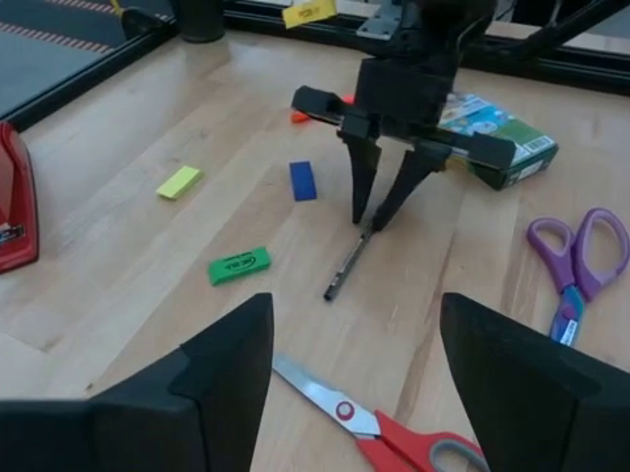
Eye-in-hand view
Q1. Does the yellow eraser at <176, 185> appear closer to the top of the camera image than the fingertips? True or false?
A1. True.

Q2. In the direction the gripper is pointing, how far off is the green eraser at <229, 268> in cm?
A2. 21.1 cm.

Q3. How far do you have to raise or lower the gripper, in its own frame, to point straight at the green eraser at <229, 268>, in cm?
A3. 8.0 cm down.

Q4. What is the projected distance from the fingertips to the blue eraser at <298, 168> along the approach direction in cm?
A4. 32.0 cm.

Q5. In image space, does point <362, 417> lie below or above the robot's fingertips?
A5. Below.

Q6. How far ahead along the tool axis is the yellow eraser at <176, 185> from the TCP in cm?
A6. 30.1 cm.

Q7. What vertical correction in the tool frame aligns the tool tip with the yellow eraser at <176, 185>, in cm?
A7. 3.4 cm down.

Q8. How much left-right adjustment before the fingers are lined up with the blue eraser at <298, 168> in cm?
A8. 3.3 cm left.

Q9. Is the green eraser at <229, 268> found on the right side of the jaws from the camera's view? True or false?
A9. False.

